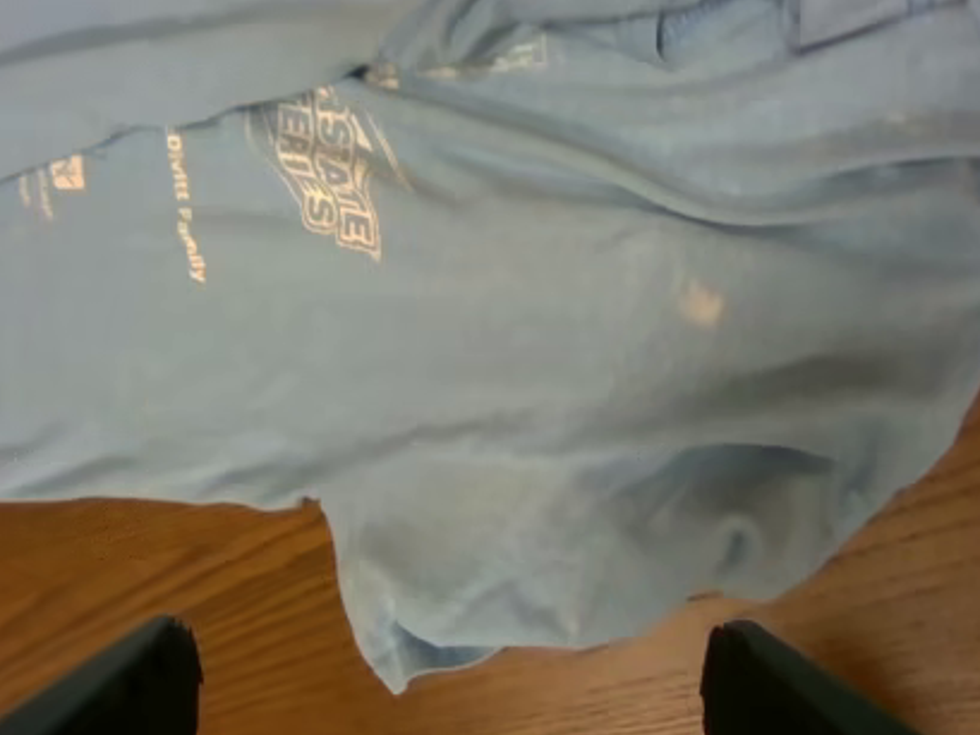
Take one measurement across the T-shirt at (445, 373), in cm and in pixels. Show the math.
Physical span ≈ 22.7 cm
Edge pixels: (364, 73), (518, 643)
Apparent span = √((518 − 364)² + (643 − 73)²) = 590 px
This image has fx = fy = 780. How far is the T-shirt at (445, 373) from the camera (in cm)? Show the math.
Distance from the camera = focal length × physical span / apparent span = 780 × 22.7 / 590 = 30.0 cm
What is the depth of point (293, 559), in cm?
35.0
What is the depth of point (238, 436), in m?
0.344
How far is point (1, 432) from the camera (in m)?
0.391
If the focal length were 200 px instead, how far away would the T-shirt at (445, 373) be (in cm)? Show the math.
Distance from the camera = focal length × physical span / apparent span = 200 × 22.7 / 590 = 7.7 cm
